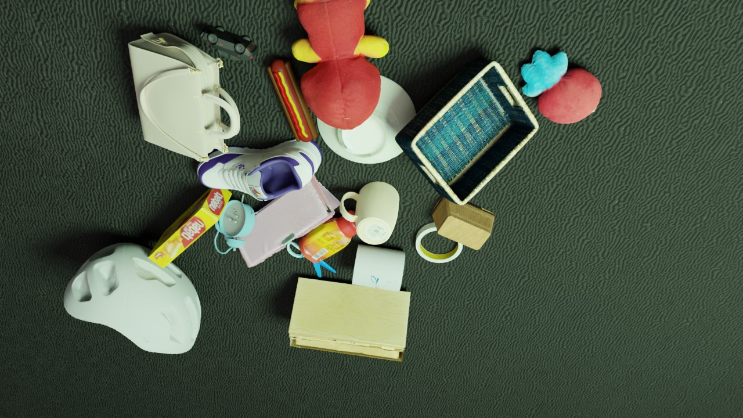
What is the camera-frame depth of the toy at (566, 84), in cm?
83.7
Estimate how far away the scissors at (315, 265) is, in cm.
114.1
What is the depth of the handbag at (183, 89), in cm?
87.1
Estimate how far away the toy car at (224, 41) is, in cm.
85.9
